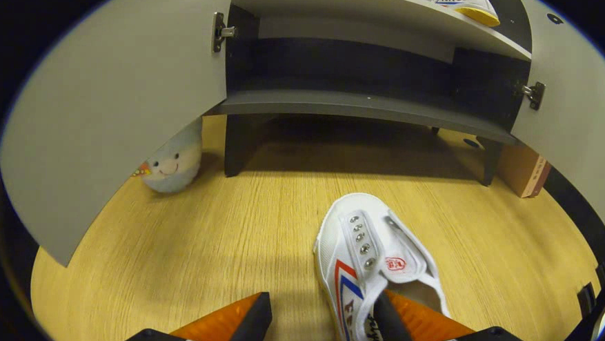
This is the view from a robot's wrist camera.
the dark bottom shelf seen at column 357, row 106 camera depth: 24.9cm
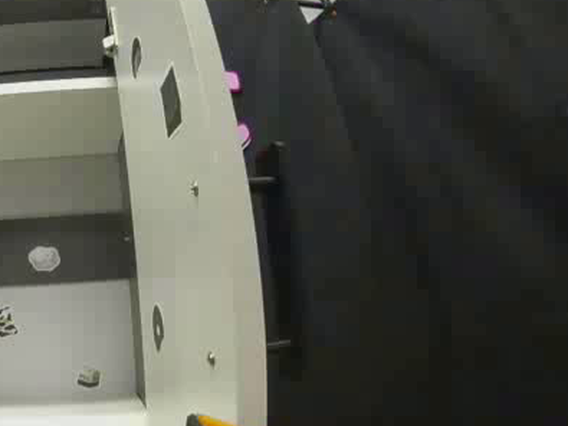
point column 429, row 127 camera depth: 98.7cm
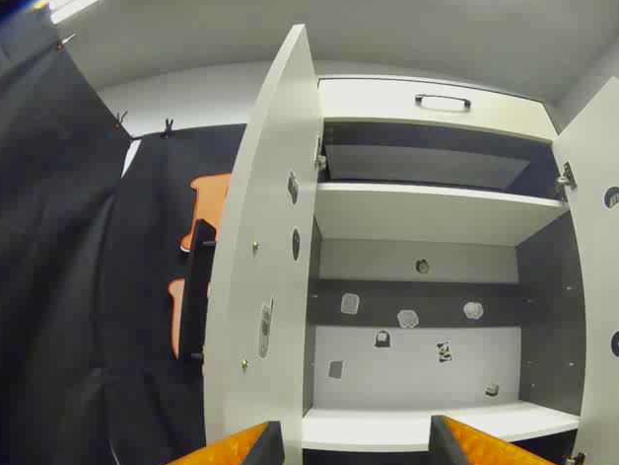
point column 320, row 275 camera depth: 72.8cm
